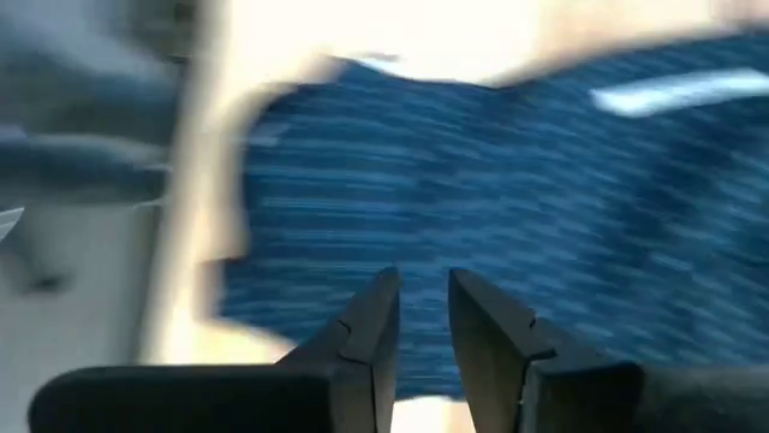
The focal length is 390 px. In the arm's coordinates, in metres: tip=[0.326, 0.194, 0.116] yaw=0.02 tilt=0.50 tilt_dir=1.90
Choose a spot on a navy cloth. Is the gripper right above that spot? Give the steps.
Navy cloth: at (598, 206)
Going straight down, the gripper lands at: (440, 273)
Gap right in the image ≈ 0.089 m
Gap up in the image ≈ 0.038 m
Image right, in the arm's axes = (cos(yaw), sin(yaw)) = (cos(0.02), sin(0.02)) = (1.000, 0.020)
Image up, in the arm's axes = (-sin(yaw), cos(yaw)) = (-0.020, 1.000)
Move = gap right · image right + gap up · image up = 0.089 · (1.000, 0.020) + 0.038 · (-0.020, 1.000) = (0.088, 0.040) m
New position = tip + move = (0.326, 0.194) + (0.088, 0.040) = (0.414, 0.234) m
Length of the move = √(0.088² + 0.040²) = 0.097 m
Lined up (within 0.02 m)? 0.097 ≥ 0.02, so no
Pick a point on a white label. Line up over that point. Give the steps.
White label: at (657, 95)
Going straight down, the gripper lands at: (440, 273)
Gap right in the image ≈ 0.124 m
Gap up in the image ≈ 0.102 m
Image right, in the arm's axes = (cos(yaw), sin(yaw)) = (cos(0.02), sin(0.02)) = (1.000, 0.020)
Image up, in the arm's axes = (-sin(yaw), cos(yaw)) = (-0.020, 1.000)
Move = gap right · image right + gap up · image up = 0.124 · (1.000, 0.020) + 0.102 · (-0.020, 1.000) = (0.122, 0.104) m
New position = tip + move = (0.326, 0.194) + (0.122, 0.104) = (0.448, 0.298) m
Length of the move = √(0.122² + 0.104²) = 0.160 m
Lined up before moving (within 0.02 m)? 0.160 ≥ 0.02, so no
